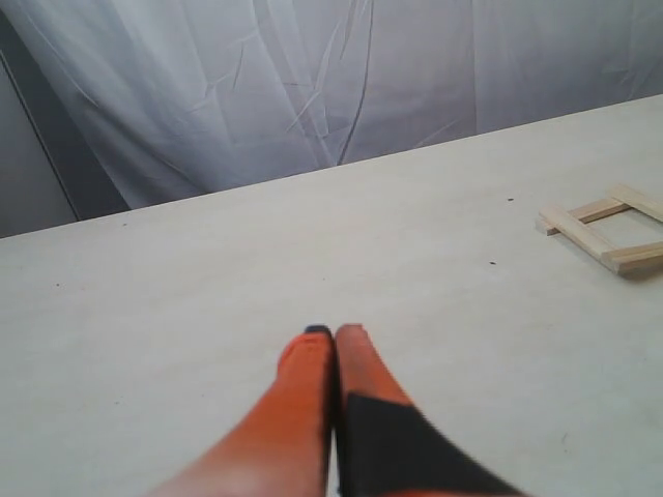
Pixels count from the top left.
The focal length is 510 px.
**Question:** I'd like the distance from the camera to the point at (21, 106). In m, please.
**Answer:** about 0.851 meters

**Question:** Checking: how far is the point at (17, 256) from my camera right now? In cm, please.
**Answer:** about 61.4 centimeters

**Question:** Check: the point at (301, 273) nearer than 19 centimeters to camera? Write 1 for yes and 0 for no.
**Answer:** 0

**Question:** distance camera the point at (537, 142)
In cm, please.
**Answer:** about 65.9 centimeters

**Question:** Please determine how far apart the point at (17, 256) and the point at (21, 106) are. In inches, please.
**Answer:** about 14.2 inches

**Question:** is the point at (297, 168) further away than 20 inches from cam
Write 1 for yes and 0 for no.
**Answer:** 1

